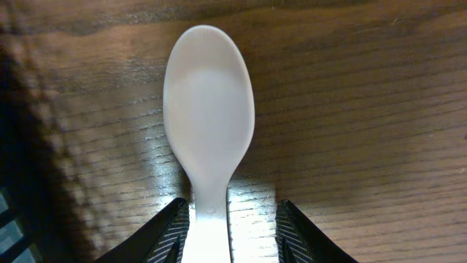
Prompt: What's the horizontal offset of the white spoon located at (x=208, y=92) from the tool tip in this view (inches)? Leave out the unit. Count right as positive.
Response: -0.3

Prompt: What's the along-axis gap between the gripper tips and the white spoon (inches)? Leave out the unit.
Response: 0.6

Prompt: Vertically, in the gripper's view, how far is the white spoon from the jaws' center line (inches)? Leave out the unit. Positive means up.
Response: 1.9

